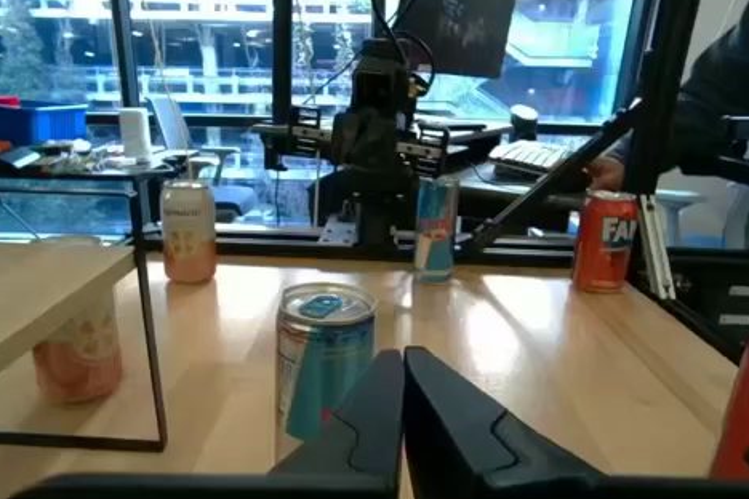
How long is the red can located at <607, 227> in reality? 12.6 cm
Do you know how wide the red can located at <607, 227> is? 6.1 cm
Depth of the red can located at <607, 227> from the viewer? 63.4 cm
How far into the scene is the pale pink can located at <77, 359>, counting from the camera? 39.0 cm
